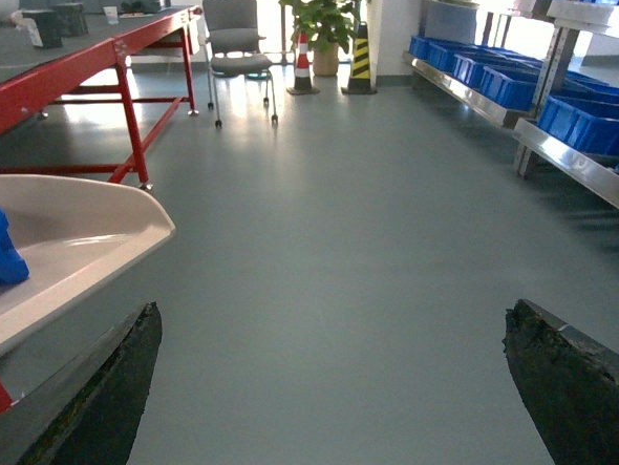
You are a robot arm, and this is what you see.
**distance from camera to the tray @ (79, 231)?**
300 millimeters.

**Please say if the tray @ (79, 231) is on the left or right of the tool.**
Left.

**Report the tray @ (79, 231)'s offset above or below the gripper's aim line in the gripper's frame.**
Down 86 millimeters.

